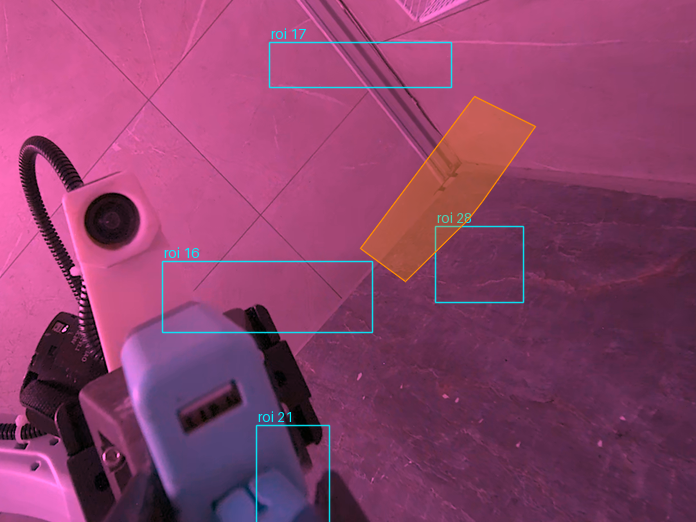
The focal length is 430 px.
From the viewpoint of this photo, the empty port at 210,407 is 7.9 cm away.
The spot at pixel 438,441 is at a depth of 46.9 cm.
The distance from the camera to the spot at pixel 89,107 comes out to 57.2 cm.
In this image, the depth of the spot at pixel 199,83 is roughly 63.2 cm.
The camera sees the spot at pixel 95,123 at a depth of 58.1 cm.
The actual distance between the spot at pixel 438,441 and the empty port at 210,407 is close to 42.7 cm.
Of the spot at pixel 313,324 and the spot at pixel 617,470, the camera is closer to the spot at pixel 617,470.
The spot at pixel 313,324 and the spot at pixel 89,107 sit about 52.2 cm from each other.
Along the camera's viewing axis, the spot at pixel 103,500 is 15.4 cm out.
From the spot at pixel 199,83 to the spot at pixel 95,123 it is 17.1 cm.
